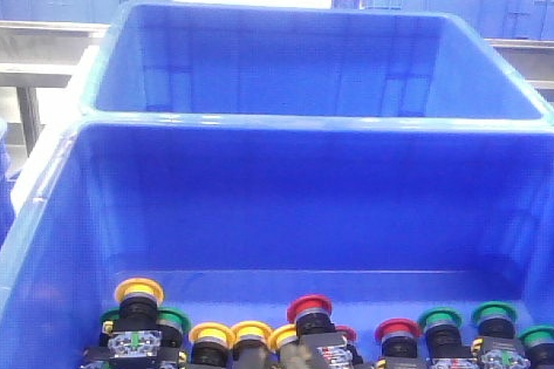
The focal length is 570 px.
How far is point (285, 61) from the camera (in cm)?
76.5
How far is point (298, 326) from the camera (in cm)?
45.8
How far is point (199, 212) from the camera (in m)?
0.519
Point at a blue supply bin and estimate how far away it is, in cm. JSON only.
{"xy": [213, 61], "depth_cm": 76.0}
